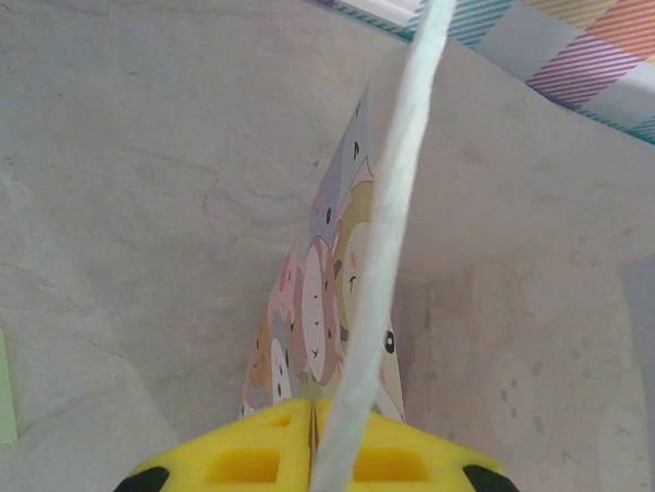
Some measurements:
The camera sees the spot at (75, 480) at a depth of 28.9 cm.
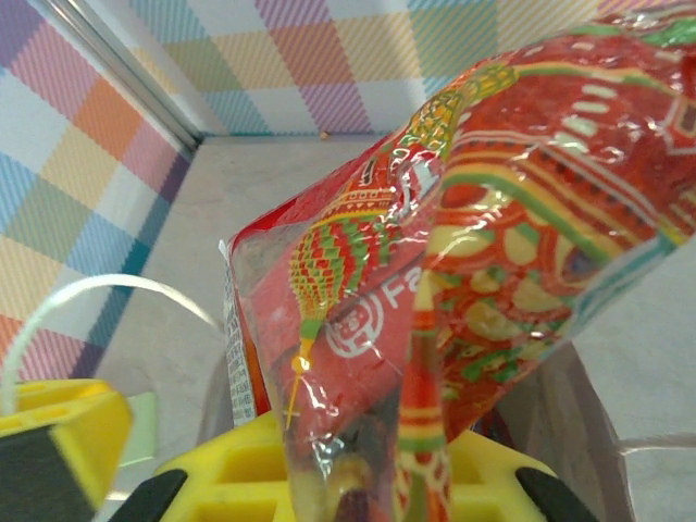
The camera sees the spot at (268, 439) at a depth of 7.2 cm.
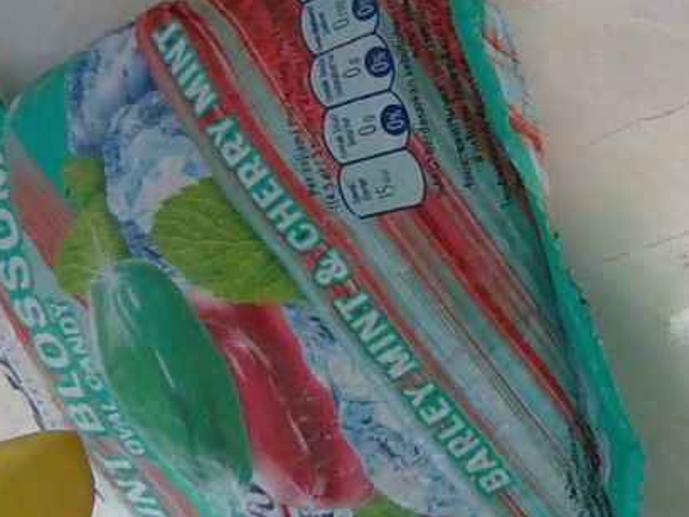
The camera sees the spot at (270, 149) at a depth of 9.8 cm.
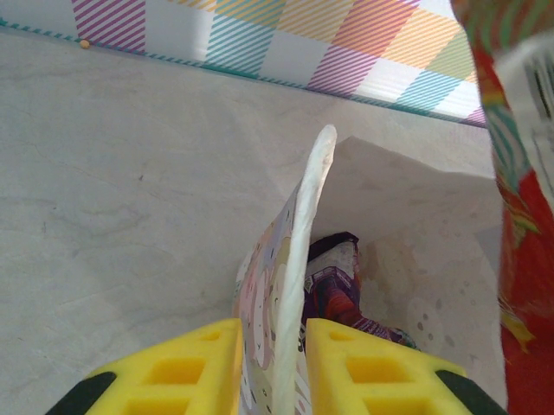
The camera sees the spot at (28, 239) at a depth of 34.4 cm.
